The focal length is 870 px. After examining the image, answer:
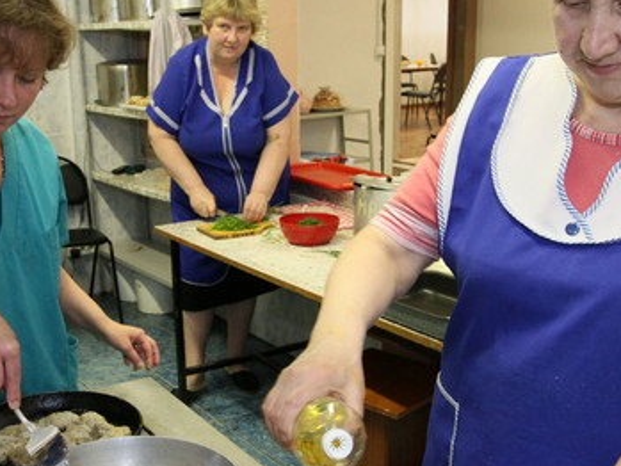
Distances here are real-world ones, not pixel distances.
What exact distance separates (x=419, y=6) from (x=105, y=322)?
14.0 m

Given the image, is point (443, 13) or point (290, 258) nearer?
point (290, 258)

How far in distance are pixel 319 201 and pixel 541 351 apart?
296 centimetres

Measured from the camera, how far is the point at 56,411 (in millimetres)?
1385

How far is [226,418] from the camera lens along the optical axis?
3857 mm

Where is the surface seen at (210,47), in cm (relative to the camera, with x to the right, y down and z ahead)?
(-43, -79, 378)

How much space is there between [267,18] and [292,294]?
1.39 m

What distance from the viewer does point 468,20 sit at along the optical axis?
7787 mm

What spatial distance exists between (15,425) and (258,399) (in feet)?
9.27

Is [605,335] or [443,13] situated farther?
[443,13]

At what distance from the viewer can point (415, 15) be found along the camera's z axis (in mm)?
14872

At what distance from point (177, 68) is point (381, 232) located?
8.88ft

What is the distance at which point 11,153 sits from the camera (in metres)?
1.57

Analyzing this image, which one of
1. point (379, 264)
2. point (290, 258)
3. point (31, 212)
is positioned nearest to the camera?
point (379, 264)

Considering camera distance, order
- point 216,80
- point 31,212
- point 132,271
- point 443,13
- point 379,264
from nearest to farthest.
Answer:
point 379,264, point 31,212, point 216,80, point 132,271, point 443,13

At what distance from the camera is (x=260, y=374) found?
4.40m

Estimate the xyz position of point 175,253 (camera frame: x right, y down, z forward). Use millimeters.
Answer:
(-608, 93, 3896)

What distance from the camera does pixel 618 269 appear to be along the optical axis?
109 cm

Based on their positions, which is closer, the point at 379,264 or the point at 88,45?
the point at 379,264

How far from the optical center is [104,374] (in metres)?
4.38

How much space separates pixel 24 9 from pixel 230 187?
2613 millimetres

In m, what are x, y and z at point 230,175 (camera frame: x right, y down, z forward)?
(-0.36, -0.26, 3.94)

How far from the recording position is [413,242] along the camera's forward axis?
1.33 m
